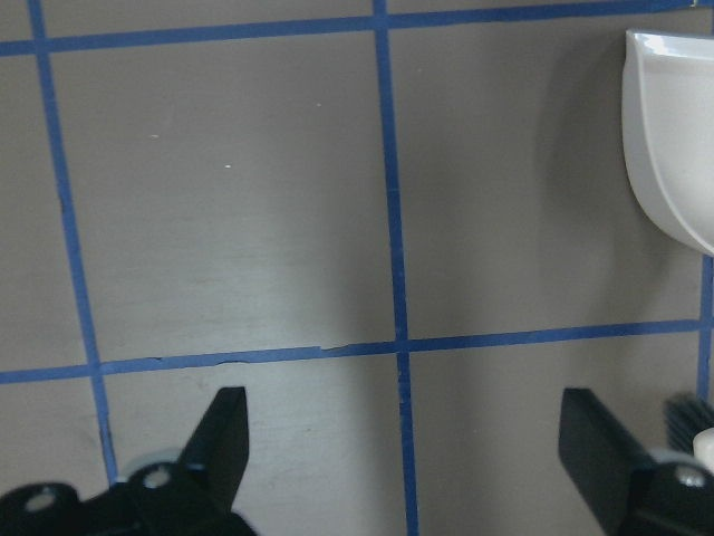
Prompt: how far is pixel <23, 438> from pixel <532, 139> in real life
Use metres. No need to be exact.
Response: About 0.45 metres

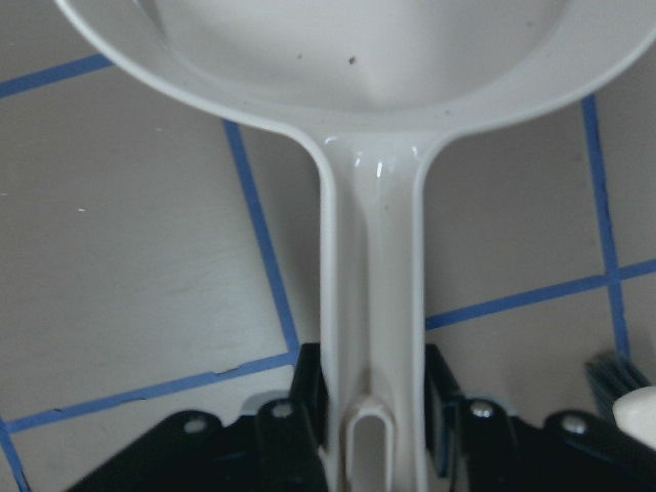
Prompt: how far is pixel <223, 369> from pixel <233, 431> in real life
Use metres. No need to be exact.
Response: About 0.26 metres

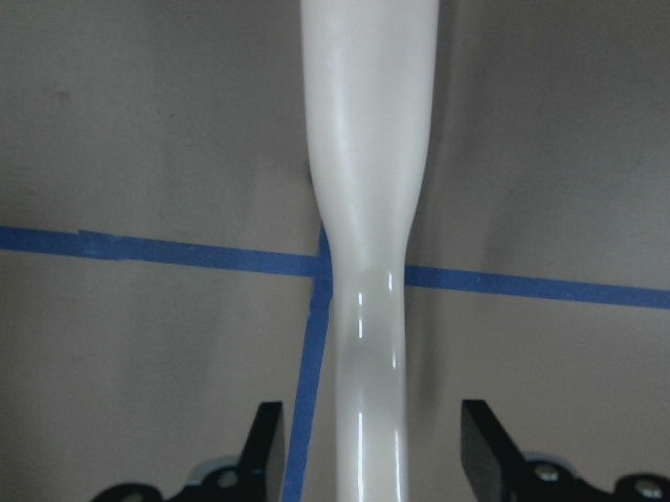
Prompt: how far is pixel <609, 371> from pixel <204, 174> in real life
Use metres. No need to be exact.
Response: About 0.22 metres

